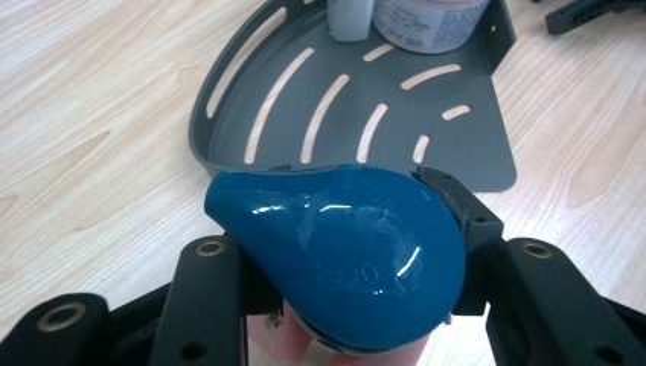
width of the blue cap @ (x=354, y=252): 4.8 centimetres
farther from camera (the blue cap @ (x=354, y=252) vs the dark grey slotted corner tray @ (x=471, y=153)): The dark grey slotted corner tray
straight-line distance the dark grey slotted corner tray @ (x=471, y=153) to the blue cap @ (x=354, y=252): 20.3 centimetres
